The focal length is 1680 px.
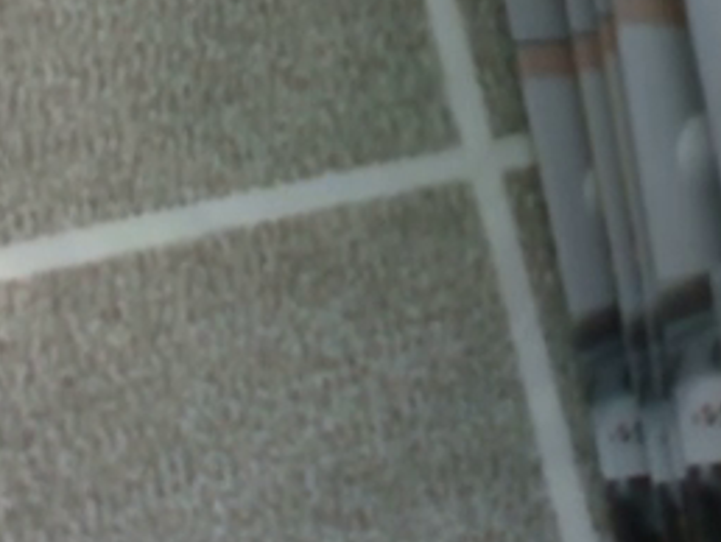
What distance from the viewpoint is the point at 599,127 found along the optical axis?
0.134 metres

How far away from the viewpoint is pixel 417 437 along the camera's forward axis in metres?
0.142

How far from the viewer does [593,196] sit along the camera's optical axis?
0.447 ft

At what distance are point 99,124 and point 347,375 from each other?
0.096ft

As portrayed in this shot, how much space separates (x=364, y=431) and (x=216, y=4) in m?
0.038

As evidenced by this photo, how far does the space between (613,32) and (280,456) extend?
1.72 inches

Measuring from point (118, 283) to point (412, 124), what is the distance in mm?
28

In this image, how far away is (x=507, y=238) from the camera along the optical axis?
0.145m

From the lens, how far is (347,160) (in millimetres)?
143

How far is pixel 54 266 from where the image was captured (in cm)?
13.6

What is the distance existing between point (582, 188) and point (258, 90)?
1.12 inches

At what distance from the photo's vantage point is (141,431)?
0.449ft

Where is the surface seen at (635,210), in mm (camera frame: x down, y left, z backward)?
(-5, -21, -131)

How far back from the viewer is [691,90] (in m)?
0.128

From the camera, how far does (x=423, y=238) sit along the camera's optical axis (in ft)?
0.470

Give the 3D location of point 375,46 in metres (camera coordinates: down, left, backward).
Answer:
(-0.019, -0.001, -0.144)

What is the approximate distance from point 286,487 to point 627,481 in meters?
0.028

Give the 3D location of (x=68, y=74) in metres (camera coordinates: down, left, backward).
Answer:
(-0.016, 0.024, -0.138)
